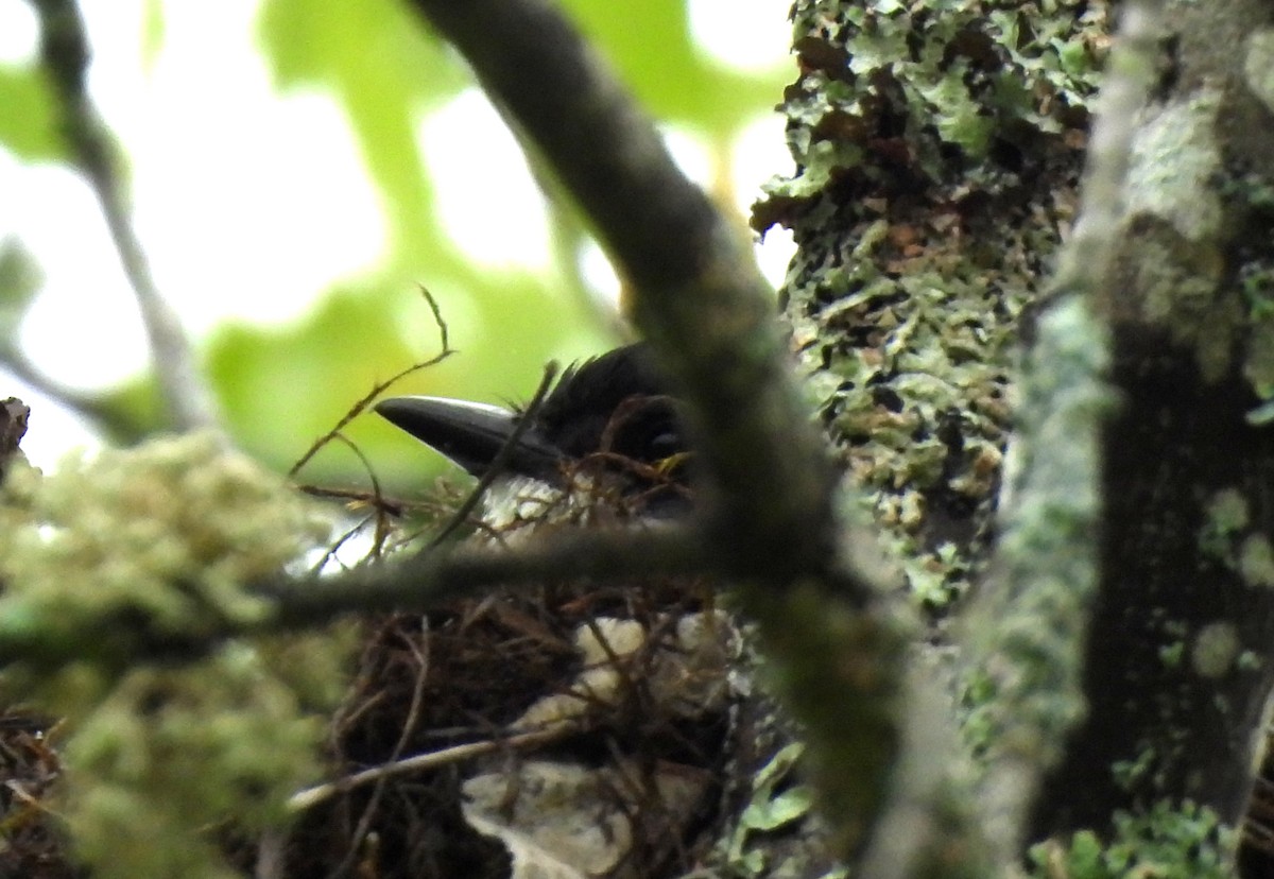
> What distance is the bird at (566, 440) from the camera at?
The distance between the lens and the bird at (566, 440) is 47.1 cm.
